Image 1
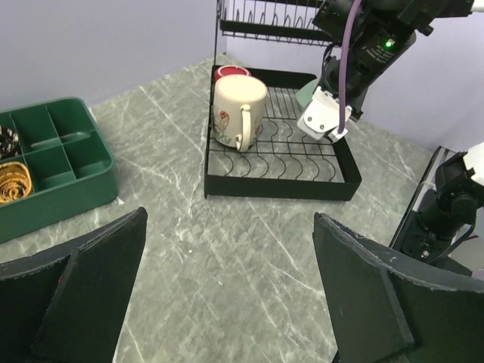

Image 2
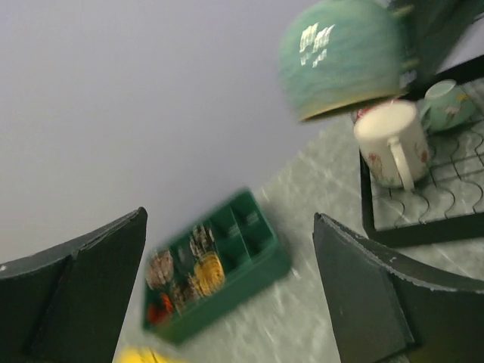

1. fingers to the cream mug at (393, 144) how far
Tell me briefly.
Looks like 40.1cm.
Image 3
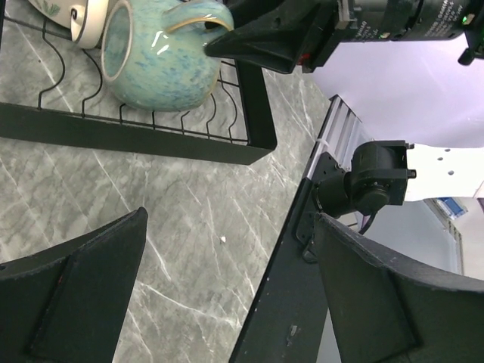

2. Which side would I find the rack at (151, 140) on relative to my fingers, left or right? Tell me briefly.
I'm going with left.
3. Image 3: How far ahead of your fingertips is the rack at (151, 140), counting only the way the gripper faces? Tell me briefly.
Roughly 12.9cm.
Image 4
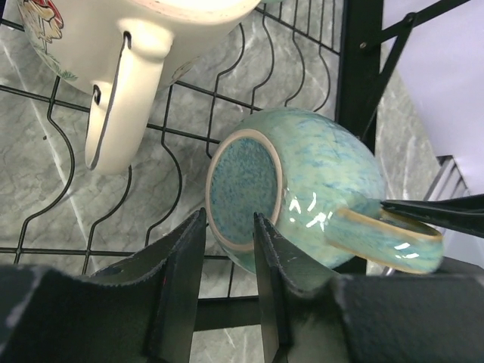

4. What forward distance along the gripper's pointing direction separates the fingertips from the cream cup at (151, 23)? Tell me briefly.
Looks like 2.7cm.
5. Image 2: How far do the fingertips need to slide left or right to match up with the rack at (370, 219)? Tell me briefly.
Approximately 21.3cm right.
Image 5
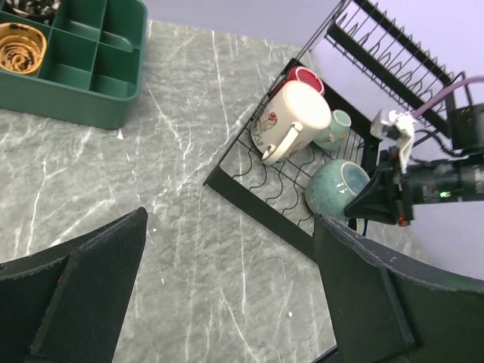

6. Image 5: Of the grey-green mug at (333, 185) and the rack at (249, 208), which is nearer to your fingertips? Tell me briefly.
That's the rack.
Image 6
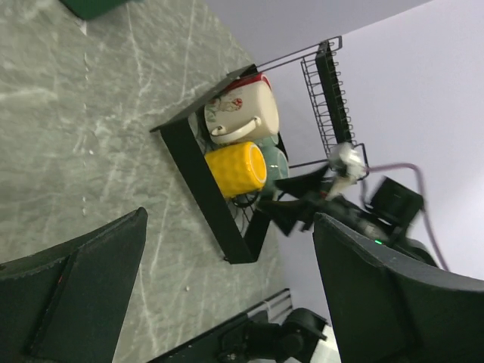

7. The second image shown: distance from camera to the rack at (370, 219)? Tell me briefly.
About 47.8cm.
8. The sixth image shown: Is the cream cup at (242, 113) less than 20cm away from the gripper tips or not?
nope
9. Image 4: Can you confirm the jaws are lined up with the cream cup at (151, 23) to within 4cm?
nope
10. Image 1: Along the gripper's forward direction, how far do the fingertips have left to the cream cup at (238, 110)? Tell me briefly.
Roughly 37.4cm ahead of the tips.
